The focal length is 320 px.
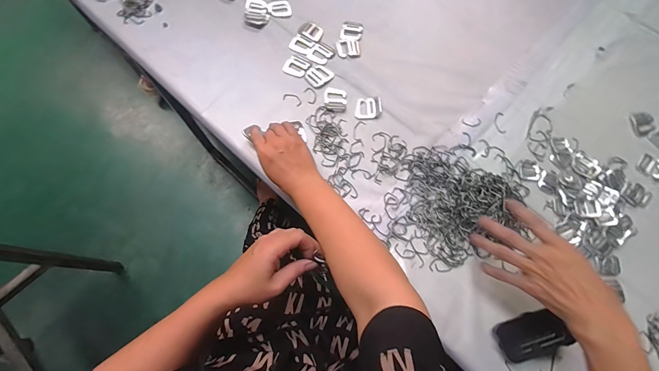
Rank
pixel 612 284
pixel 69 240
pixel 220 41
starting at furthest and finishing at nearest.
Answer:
pixel 69 240 > pixel 220 41 > pixel 612 284

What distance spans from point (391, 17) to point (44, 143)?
157.0 centimetres

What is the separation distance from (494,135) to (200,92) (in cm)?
53.4

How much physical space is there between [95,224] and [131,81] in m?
0.657

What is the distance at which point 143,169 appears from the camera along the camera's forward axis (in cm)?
141.1

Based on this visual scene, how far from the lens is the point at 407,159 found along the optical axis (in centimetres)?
53.4

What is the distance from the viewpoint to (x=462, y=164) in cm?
53.3

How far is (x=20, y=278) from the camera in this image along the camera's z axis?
35.54 inches

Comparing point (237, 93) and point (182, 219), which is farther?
point (182, 219)

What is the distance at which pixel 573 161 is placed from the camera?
54.1cm

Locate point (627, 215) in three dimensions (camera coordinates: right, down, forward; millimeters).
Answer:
(497, 50, 516)

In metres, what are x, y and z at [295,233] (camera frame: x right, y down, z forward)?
(-0.040, 0.057, 0.377)

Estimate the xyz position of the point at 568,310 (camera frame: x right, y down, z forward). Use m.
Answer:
(0.260, 0.135, 0.338)

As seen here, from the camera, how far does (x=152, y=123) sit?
1457 millimetres

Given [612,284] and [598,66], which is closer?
[612,284]

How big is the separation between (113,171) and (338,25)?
4.130 feet

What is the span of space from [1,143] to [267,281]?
1767mm

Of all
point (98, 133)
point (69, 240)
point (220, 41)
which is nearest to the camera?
point (220, 41)

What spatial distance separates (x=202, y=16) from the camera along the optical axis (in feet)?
2.081

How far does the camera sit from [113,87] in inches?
57.80

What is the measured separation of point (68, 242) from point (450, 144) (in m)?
1.493

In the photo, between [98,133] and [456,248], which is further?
[98,133]

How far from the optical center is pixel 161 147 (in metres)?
1.433
